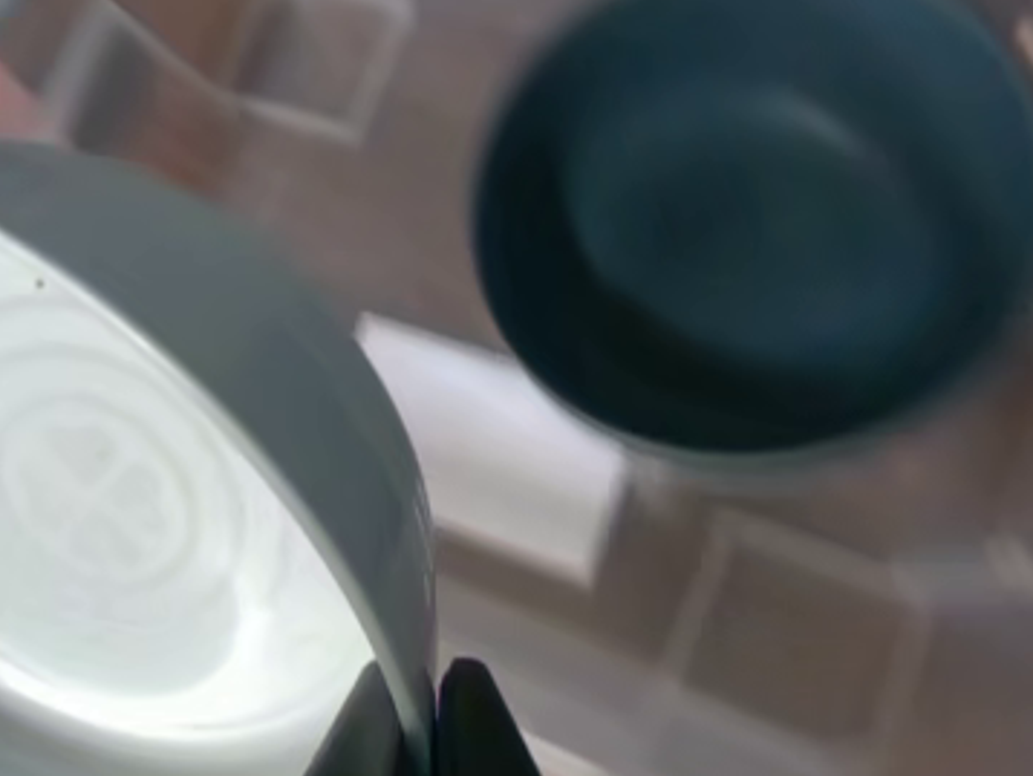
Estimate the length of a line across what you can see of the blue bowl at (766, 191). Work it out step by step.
Real span ~ 16.1 cm
Edge pixels: (503, 333), (1019, 75)
Span in the image = sqrt((1019 - 503)**2 + (333 - 75)**2) = 577 px
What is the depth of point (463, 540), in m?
0.378
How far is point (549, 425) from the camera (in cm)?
37.8
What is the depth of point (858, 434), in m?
0.274
